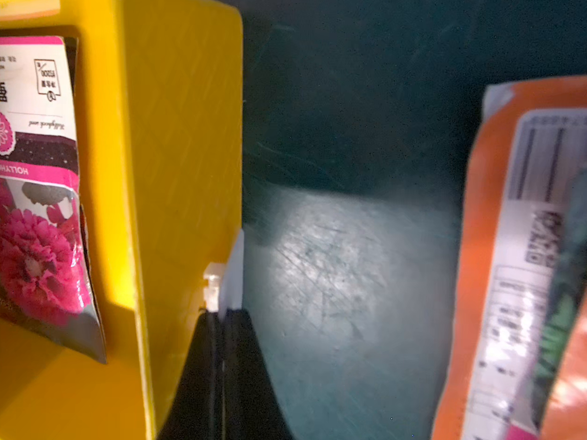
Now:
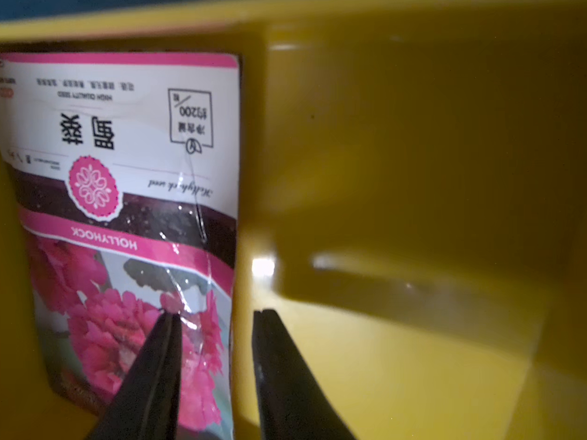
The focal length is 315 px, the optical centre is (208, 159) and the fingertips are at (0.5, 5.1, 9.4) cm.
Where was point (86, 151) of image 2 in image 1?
out of view
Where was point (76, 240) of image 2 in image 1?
out of view
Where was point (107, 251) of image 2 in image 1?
[10, 178]
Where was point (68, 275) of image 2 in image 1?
out of view
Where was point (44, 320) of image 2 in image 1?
out of view
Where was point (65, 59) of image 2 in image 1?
out of view
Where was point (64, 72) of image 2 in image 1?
out of view
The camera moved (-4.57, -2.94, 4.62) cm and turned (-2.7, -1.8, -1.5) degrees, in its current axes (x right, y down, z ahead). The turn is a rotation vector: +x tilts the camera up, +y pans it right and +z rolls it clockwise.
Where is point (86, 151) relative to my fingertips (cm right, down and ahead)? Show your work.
Match in image 1: out of view, so can't triangulate
Depth: about 9.9 cm
Right of the camera = (x - centre x) * depth / focal length = (86 - 208) * 9.9 / 315 = -3.8 cm
Down from the camera = (y - centre y) * depth / focal length = (151 - 159) * 9.9 / 315 = -0.3 cm
Offset = (right, down, depth) - fingertips = (-3.8, -0.3, 9.9) - (0.5, 5.1, 9.4) = (-4.3, -5.4, 0.5) cm
Between the fingers? no
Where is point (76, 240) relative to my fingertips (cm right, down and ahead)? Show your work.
Match in image 1: out of view, so can't triangulate
Depth: about 11.2 cm
Right of the camera: about -4.7 cm
Down from the camera: about 2.7 cm
Offset = (right, down, depth) - fingertips = (-4.7, 2.7, 11.2) - (0.5, 5.1, 9.4) = (-5.2, -2.4, 1.8) cm
Between the fingers? no
